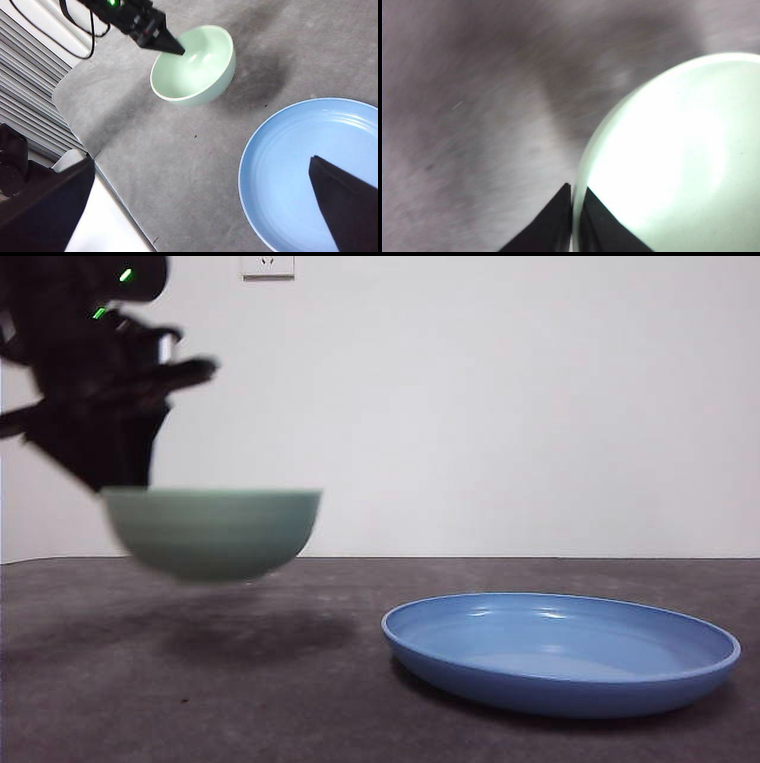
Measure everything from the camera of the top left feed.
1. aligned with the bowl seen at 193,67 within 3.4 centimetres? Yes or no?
No
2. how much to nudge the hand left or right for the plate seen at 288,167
Looks like 0.107 metres right.
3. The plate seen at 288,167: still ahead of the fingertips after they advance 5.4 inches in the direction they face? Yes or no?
Yes
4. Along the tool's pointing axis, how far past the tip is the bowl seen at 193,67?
0.352 metres.
